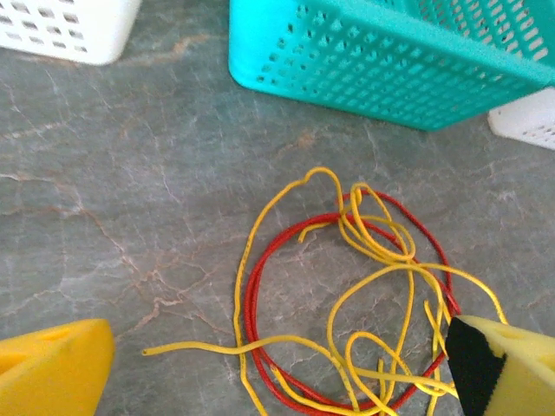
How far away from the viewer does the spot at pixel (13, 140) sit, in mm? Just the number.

182

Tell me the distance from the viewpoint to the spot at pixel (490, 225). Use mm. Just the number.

291

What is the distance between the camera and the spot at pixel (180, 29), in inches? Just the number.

10.0

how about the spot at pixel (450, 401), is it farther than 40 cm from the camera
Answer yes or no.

No.

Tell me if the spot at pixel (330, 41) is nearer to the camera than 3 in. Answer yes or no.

No.

